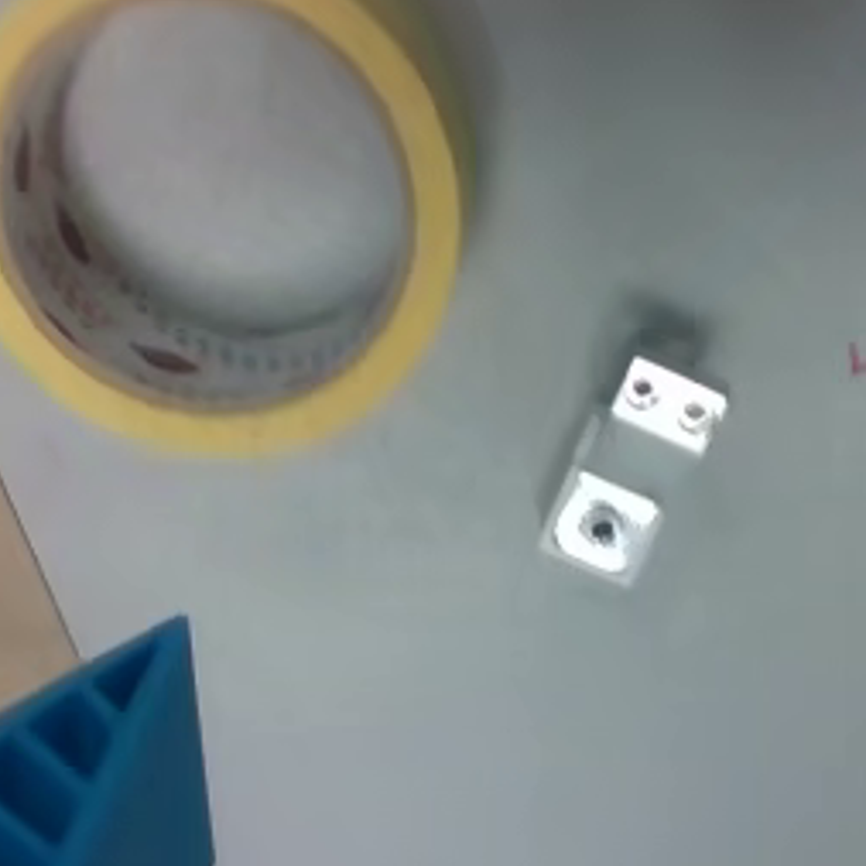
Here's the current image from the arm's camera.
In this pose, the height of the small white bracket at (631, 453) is 3 centimeters.
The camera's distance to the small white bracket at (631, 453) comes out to 44 centimeters.
